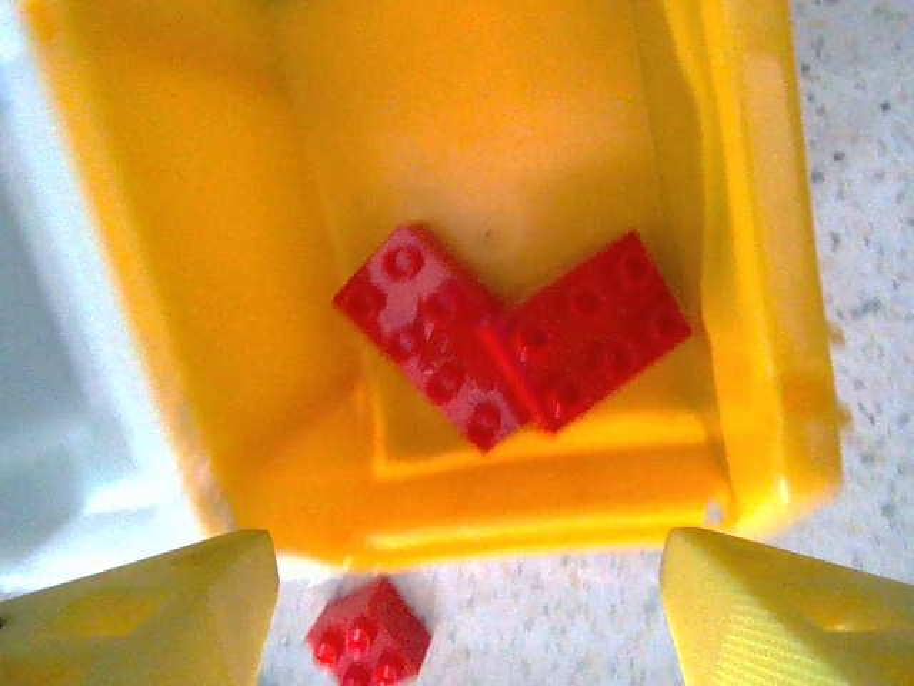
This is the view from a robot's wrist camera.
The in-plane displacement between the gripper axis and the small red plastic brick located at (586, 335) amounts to 29 mm right and 16 mm up.
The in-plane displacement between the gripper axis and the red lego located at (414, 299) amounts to 14 mm left and 17 mm up.
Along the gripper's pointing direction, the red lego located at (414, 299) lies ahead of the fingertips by 75 mm.
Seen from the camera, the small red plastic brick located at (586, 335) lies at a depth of 133 mm.
